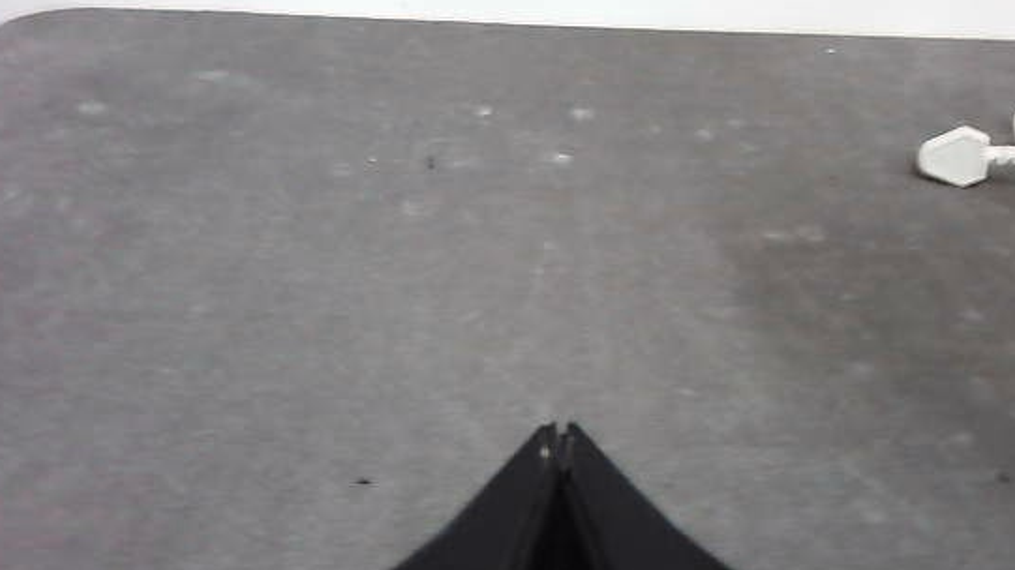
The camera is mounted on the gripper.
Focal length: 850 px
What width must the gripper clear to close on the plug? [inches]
1.5 inches or so.
